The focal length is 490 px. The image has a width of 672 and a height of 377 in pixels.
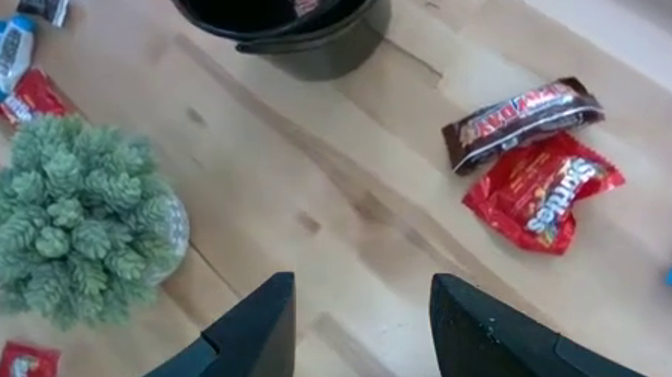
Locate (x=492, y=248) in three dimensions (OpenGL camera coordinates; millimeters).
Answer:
(108, -42, -336)

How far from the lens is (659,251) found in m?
0.306

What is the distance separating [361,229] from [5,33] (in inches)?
16.17

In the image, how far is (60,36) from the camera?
0.489 m

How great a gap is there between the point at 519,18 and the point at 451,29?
0.047 meters

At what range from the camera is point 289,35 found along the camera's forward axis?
286 millimetres

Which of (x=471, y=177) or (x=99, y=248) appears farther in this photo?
(x=471, y=177)

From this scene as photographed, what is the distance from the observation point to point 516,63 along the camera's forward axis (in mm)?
352

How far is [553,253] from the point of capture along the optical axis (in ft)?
1.035

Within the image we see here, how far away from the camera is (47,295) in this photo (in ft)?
0.944

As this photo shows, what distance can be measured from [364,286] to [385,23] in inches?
7.70

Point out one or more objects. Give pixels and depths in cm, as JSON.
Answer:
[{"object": "red candy", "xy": [543, 194], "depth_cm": 31.9}]

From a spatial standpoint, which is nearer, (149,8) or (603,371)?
(603,371)

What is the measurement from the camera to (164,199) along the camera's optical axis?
330mm

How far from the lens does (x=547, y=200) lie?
31.6cm

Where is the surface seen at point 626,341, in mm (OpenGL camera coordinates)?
(183, -97, -303)

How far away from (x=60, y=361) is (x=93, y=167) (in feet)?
0.716

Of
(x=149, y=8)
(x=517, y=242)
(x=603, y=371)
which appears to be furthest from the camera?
(x=149, y=8)
